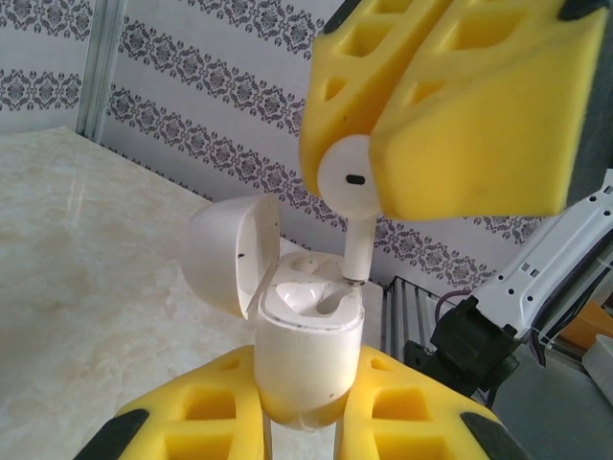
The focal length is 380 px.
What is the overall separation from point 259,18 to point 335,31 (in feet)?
2.234

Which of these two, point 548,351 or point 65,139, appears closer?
point 65,139

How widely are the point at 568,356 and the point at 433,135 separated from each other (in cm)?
94.2

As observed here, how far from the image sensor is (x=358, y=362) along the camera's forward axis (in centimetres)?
7.9

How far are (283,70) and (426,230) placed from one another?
0.408 metres

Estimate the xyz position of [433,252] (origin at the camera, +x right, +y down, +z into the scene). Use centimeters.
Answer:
(26.4, 3.8, 74.6)

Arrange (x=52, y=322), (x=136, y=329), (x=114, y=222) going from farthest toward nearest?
(x=114, y=222), (x=136, y=329), (x=52, y=322)

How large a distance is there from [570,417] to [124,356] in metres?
0.660

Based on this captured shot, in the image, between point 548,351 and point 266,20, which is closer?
point 266,20

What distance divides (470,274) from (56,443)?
0.702m

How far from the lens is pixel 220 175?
2.602 feet

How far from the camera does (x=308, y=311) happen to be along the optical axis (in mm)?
73

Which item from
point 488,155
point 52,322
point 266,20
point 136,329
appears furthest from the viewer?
point 266,20

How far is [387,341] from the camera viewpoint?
1.869 ft

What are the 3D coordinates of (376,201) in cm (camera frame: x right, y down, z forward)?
(1.4, -0.6, 6.7)

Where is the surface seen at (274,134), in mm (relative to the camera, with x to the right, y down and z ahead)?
(-50, -193, 738)

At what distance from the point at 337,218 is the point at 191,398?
707 millimetres

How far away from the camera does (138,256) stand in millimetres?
503

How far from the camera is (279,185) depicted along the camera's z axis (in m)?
0.771

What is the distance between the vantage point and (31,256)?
0.426 metres

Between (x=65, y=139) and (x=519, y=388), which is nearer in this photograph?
(x=519, y=388)

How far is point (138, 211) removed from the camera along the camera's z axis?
0.599 meters

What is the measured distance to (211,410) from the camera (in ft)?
0.229
